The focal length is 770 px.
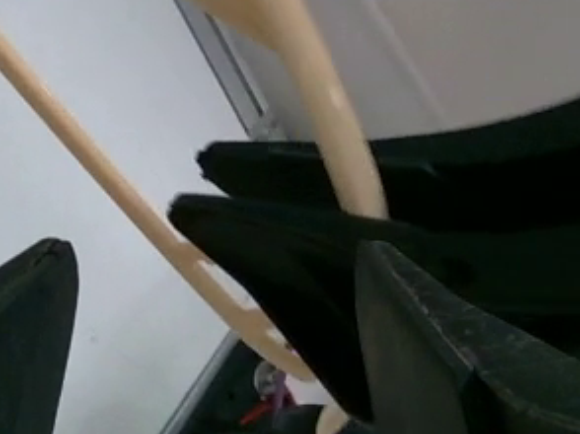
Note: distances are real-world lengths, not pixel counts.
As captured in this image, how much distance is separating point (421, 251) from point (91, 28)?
394 mm

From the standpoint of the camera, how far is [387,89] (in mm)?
667

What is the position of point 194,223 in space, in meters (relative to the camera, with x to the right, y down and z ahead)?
(-0.026, 0.002, 0.207)

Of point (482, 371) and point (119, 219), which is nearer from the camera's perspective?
point (482, 371)

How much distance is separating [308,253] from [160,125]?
0.38 metres

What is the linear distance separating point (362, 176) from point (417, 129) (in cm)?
51.1

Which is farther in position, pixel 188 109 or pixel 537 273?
pixel 188 109

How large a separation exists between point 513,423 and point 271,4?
0.11 metres

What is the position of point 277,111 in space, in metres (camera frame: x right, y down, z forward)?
(-0.012, -0.096, 0.696)

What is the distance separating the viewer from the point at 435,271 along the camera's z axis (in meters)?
0.17

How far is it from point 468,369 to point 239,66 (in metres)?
0.59

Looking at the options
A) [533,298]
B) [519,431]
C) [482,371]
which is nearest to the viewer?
[519,431]

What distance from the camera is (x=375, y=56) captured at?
0.65m

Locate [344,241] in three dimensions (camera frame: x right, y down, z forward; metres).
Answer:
(0.013, 0.006, 0.185)

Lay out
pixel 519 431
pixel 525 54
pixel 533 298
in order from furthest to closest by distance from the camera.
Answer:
pixel 525 54 > pixel 533 298 > pixel 519 431

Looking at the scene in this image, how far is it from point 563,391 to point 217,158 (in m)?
0.14

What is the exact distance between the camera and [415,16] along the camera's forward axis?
612mm

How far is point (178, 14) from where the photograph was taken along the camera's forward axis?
0.58m

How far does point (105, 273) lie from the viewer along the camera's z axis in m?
0.50

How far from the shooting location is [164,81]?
560mm

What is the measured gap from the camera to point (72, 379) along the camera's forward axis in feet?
1.53

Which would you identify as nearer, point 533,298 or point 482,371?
point 482,371

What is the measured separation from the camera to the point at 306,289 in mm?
203
